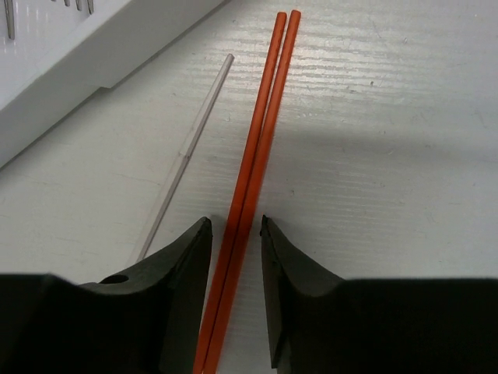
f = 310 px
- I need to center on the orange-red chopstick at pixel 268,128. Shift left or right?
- Right
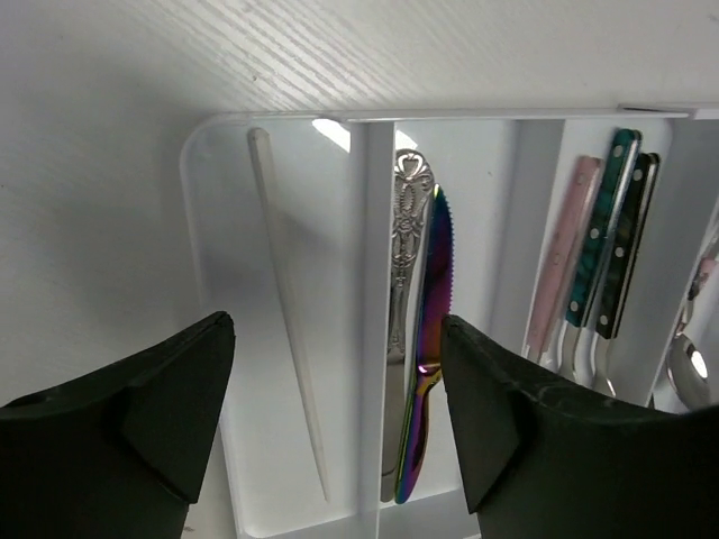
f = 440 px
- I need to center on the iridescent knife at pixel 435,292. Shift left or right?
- Right
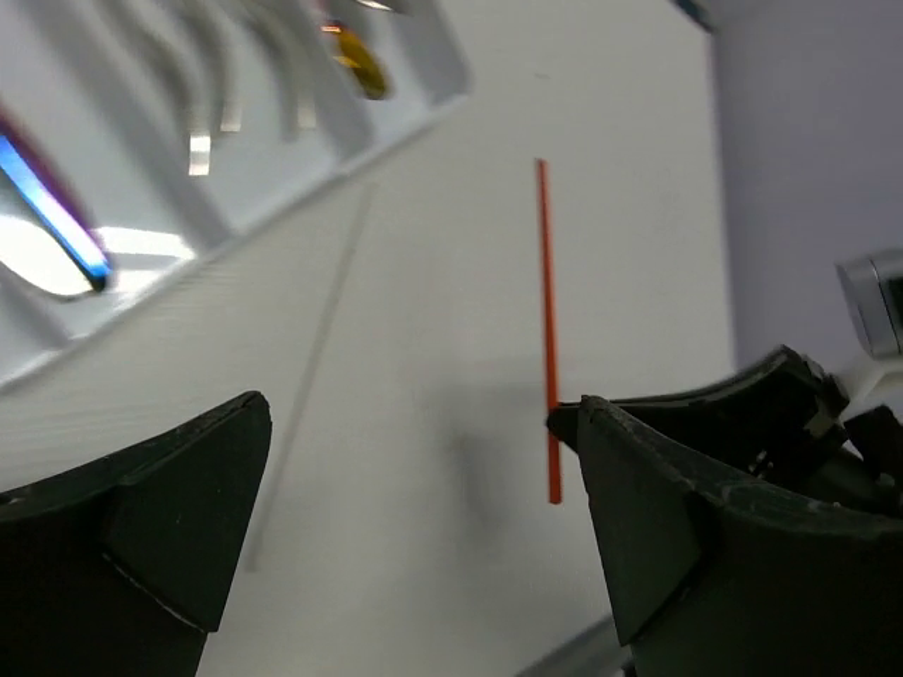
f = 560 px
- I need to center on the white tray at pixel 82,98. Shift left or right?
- Left
